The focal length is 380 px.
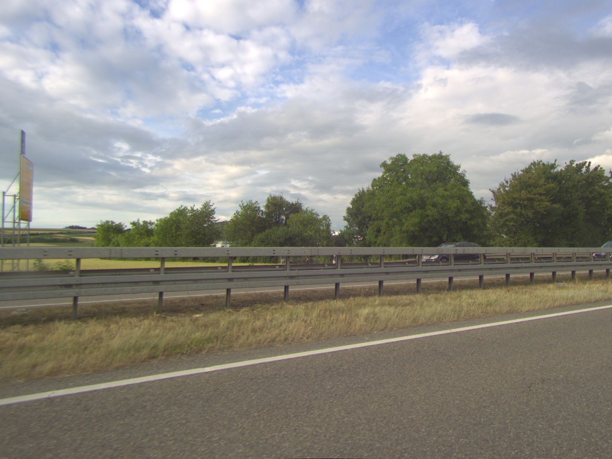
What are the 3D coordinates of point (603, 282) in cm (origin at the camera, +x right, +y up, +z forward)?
(926, -160, 1117)

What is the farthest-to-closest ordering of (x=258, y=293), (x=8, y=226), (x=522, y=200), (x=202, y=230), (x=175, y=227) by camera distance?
(x=175, y=227), (x=202, y=230), (x=522, y=200), (x=8, y=226), (x=258, y=293)

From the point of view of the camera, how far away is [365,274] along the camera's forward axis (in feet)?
29.9

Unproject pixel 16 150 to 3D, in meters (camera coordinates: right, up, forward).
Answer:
(-11.48, 3.03, 15.75)

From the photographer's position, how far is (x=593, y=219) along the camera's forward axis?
3718 centimetres

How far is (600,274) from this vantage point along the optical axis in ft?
48.4

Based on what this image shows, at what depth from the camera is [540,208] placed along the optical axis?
32.0 metres

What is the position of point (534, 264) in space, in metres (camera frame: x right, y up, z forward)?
(7.76, -1.14, 12.31)

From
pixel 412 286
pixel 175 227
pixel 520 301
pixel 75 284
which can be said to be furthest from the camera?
pixel 175 227

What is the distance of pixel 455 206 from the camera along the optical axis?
109 ft

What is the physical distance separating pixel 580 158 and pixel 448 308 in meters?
39.8

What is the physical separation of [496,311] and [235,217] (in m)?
62.0

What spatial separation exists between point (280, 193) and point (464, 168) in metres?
44.7

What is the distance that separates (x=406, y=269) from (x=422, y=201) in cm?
2625

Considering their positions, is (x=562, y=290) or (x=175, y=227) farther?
(x=175, y=227)

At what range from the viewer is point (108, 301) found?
7900 millimetres

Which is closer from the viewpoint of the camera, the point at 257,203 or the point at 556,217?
the point at 556,217

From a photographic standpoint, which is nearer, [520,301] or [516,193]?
[520,301]

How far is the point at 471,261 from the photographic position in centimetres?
1177

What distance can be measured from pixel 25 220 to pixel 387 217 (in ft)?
95.3

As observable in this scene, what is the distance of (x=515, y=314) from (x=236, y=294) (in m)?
5.85

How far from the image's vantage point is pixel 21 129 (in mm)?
16015

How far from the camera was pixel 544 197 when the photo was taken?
31.1 meters
